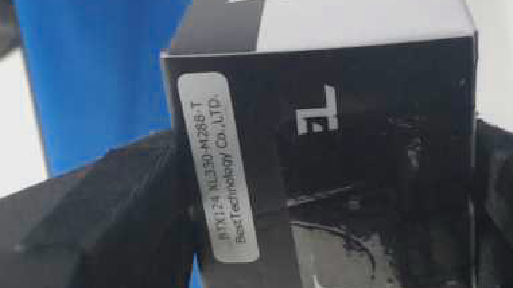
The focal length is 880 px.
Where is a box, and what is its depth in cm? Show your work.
Position in the image: (319, 73)
Opposite edges: (187, 166), (471, 143)
Size in the image = sqrt((471 - 187)^2 + (166 - 143)^2) = 285 px
True size ≈ 4.5 cm
Distance from the camera = focal length * true size / size in the image = 880 * 4.5 / 285 = 13.9 cm
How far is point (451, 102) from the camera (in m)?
0.133
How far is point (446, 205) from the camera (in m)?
0.141
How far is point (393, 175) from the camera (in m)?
0.139
